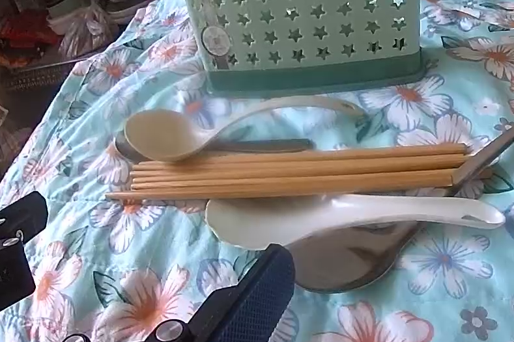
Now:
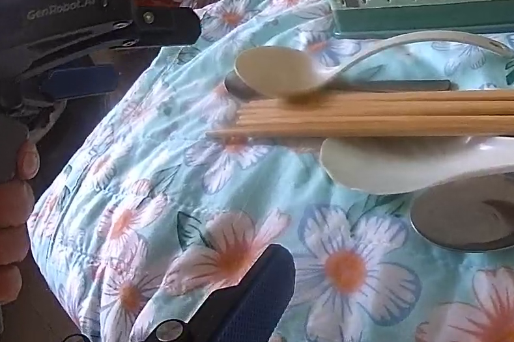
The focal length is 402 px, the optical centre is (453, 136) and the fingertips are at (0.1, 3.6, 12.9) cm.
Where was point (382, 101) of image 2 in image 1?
[252, 163]
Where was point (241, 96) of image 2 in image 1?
[131, 158]
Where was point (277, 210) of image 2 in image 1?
[177, 266]
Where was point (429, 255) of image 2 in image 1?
[302, 296]
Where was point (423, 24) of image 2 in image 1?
[285, 84]
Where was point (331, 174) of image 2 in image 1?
[216, 232]
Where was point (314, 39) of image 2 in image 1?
[190, 98]
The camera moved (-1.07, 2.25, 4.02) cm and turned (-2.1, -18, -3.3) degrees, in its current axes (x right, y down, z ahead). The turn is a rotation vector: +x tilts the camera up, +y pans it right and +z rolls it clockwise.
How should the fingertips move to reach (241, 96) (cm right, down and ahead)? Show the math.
In image 1: (131, 158)
Lens distortion: too large to triangulate
Depth ~ 24.8 cm
Right of the camera ~ -14.6 cm
Down from the camera ~ -2.8 cm
Offset = (right, down, depth) - fingertips = (-14.6, -2.8, 24.8) - (0.1, 3.6, 12.9) = (-14.7, -6.4, 11.9) cm
Between the fingers? no
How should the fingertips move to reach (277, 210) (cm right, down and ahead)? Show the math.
In image 1: (177, 266)
Lens distortion: too large to triangulate
Depth ~ 18.0 cm
Right of the camera ~ -8.5 cm
Down from the camera ~ 3.6 cm
Offset = (right, down, depth) - fingertips = (-8.5, 3.6, 18.0) - (0.1, 3.6, 12.9) = (-8.6, 0.0, 5.1) cm
Between the fingers? no
